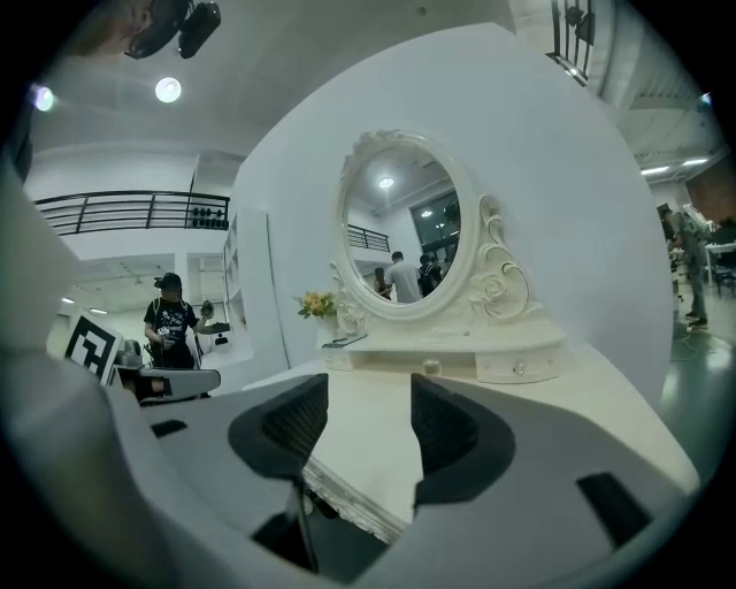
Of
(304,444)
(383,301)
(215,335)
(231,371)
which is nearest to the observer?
(304,444)

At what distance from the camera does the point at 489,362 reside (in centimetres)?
28.9

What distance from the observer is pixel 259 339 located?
42.78 inches

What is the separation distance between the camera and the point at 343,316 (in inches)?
27.17

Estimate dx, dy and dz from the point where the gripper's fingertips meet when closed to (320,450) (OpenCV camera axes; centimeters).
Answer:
(-7.0, 20.3, 11.5)

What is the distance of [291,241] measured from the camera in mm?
1020

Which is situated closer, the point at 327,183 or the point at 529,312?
the point at 529,312

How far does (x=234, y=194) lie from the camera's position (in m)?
2.344

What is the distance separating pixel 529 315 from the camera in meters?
0.314

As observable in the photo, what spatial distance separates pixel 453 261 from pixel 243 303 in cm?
125.2

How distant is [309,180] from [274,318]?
0.963m

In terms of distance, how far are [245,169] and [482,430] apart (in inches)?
126.97

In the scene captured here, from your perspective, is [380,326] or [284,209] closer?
[380,326]

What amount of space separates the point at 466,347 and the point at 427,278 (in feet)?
0.807

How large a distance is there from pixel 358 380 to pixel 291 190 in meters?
1.171

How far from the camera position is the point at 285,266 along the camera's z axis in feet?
3.585

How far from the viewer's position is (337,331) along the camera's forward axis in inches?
29.60

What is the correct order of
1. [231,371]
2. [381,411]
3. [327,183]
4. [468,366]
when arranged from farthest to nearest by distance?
1. [231,371]
2. [327,183]
3. [468,366]
4. [381,411]

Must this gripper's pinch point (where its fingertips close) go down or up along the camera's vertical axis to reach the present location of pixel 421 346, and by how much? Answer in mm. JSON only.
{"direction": "down", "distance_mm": 72}

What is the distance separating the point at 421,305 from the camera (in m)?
0.488

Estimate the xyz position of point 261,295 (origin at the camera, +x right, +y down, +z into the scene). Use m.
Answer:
(-0.768, 0.012, 1.154)

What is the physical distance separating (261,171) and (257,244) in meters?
0.972

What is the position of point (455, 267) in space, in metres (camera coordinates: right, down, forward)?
(0.228, -0.067, 0.417)

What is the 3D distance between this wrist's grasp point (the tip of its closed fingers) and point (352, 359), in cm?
48.2

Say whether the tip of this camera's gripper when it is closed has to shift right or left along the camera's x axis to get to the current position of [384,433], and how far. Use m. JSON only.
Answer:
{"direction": "right", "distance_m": 0.036}

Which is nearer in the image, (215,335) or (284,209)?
(284,209)

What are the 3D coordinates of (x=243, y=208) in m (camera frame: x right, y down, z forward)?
(-0.972, -0.664, 1.117)
